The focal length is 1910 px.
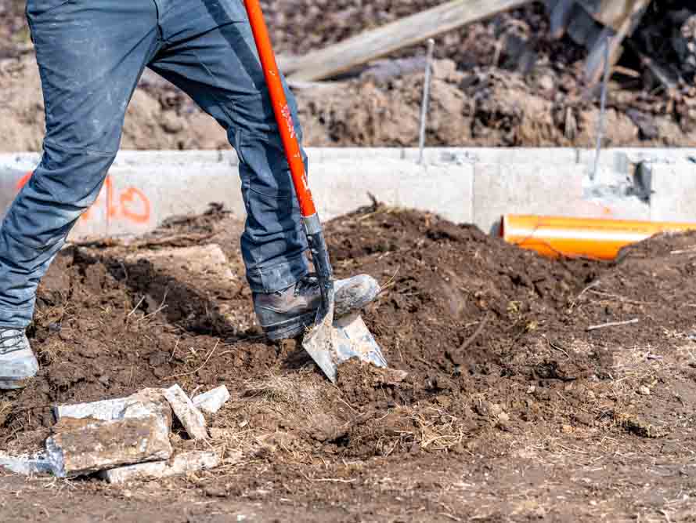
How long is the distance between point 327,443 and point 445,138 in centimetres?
818

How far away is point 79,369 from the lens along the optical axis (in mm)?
7933

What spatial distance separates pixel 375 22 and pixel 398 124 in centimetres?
672

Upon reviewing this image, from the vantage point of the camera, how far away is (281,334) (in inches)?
331

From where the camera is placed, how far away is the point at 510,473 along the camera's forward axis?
6.57m

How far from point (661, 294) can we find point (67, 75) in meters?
3.84

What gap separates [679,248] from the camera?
10515 mm

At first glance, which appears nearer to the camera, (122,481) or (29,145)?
(122,481)

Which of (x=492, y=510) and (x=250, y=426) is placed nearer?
(x=492, y=510)

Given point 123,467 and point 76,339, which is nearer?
point 123,467

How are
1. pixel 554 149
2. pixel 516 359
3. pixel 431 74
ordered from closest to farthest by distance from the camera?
1. pixel 516 359
2. pixel 554 149
3. pixel 431 74

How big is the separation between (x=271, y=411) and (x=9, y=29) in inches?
639

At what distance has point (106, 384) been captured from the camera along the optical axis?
7.87m

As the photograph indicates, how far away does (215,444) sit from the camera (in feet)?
22.9

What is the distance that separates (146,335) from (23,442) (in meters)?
1.69

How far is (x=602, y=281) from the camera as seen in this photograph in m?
9.99

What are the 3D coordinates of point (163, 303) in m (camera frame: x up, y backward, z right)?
(-0.20, -9.32, -0.90)

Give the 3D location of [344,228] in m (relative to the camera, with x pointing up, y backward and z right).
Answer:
(0.20, -11.51, -0.02)

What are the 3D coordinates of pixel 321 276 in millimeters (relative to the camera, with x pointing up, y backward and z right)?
(-61, -7863, -110)

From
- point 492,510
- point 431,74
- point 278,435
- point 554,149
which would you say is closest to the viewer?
point 492,510

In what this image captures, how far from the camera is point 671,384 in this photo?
7.91m

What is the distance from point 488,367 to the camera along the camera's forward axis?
329 inches

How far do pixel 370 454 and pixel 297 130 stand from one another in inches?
60.7
